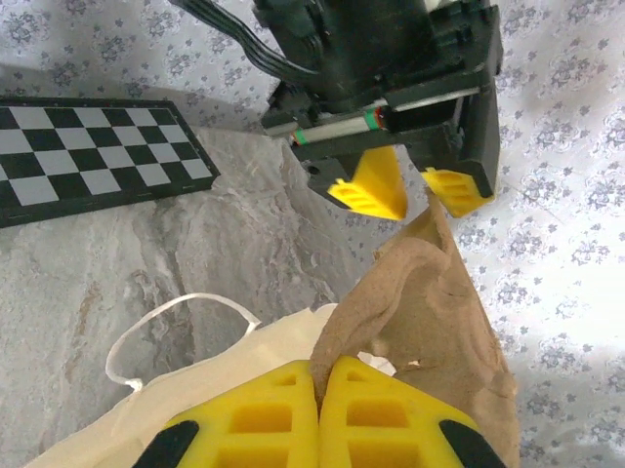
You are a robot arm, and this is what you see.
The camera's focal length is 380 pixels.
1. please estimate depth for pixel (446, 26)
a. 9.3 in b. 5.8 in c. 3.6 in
b
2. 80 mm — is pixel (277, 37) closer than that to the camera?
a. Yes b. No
b
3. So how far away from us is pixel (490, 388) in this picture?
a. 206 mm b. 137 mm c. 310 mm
b
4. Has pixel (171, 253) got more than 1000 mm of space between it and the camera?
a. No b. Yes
a
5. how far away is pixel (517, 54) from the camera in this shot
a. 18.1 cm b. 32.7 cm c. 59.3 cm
c
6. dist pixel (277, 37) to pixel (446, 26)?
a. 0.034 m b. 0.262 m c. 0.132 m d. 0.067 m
d
